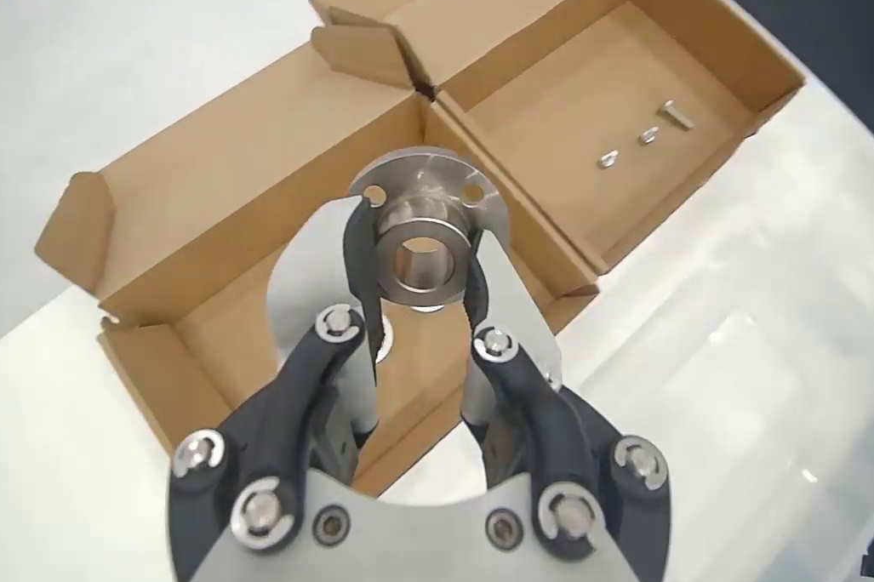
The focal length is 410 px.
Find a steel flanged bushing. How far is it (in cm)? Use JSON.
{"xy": [432, 201], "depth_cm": 12.9}
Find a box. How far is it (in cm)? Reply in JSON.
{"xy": [534, 32], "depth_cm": 40.1}
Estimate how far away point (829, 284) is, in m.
0.398
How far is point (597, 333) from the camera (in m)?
0.374
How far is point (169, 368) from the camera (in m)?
0.315
